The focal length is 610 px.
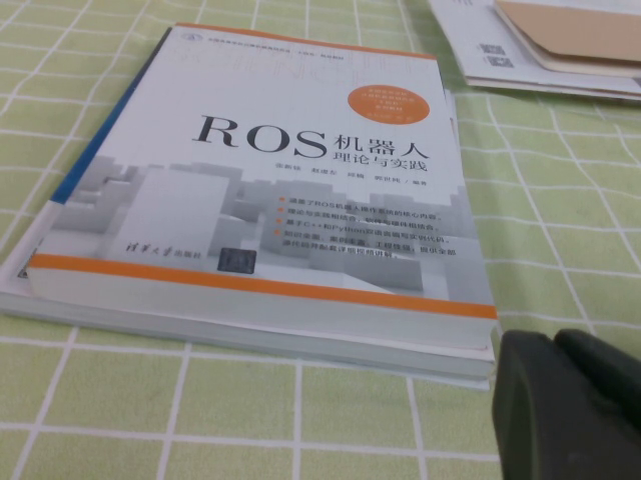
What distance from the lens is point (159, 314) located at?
0.831ft

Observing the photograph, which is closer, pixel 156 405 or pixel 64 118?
pixel 156 405

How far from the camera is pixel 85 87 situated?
1.383ft

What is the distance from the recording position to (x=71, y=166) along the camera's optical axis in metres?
0.349

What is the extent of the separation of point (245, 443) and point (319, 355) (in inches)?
1.88

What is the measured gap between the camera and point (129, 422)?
0.230 meters

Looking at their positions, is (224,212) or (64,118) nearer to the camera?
(224,212)

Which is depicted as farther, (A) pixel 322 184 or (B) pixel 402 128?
(B) pixel 402 128

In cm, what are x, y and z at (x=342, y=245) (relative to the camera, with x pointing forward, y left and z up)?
(26.5, -0.8, 0.0)

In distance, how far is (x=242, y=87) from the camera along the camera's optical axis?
37.3 cm

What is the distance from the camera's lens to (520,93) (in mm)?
453

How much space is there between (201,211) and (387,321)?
9.9cm

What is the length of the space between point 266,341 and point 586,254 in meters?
0.175

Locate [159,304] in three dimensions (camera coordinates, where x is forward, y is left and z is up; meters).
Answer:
(0.252, 0.067, -0.024)

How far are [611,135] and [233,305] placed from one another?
0.301 m

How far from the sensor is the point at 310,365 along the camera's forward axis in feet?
0.831

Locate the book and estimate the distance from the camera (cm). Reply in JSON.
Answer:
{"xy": [300, 200], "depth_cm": 28.8}

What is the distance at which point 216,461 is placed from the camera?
0.719 feet
